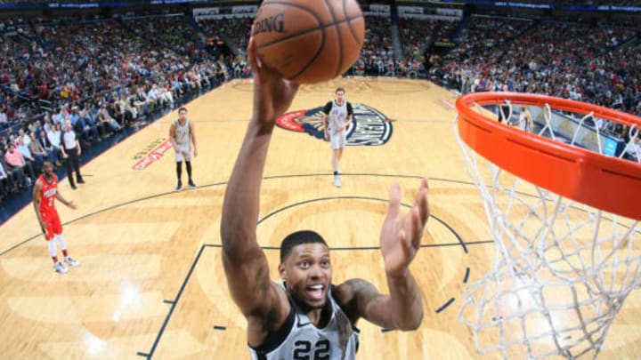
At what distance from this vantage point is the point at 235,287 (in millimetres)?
1252

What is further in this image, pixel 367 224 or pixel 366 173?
pixel 366 173

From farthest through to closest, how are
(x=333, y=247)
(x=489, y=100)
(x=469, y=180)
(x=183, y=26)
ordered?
(x=183, y=26)
(x=469, y=180)
(x=333, y=247)
(x=489, y=100)

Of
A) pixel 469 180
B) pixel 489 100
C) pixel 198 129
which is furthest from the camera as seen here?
pixel 198 129

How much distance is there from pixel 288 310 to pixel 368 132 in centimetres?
1004

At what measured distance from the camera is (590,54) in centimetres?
2094

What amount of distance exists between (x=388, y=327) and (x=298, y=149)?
8.34 meters

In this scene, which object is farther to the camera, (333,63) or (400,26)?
(400,26)

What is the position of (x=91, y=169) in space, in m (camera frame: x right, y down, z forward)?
(-4.83, -0.23, 8.62)

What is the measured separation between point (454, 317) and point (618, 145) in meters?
7.19

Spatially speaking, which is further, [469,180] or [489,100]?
[469,180]

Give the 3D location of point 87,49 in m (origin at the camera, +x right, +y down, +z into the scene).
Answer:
(-12.20, -6.86, 21.42)

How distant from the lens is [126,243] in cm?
579

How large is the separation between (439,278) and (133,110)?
10909mm

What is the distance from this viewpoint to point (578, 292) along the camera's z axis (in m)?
4.63

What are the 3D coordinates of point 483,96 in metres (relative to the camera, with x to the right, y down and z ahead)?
(1.29, -0.66, 3.23)

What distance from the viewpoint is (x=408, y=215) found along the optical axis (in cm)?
112

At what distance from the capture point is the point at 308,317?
5.17ft

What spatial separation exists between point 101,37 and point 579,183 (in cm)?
2689

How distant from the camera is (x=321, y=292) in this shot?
158 cm

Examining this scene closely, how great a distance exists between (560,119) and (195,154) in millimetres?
9176

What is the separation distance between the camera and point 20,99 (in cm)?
1456

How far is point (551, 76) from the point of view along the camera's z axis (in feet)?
57.2
